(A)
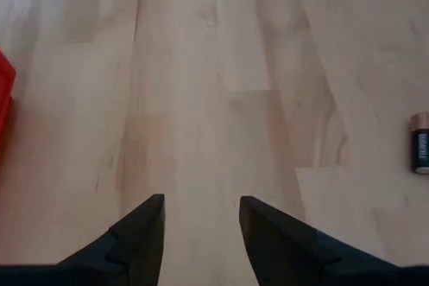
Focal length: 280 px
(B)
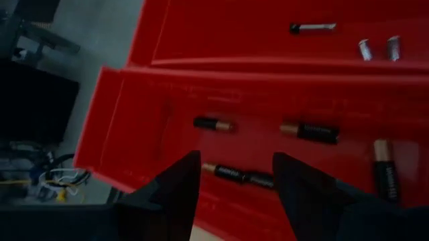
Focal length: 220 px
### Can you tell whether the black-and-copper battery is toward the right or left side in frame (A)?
Right

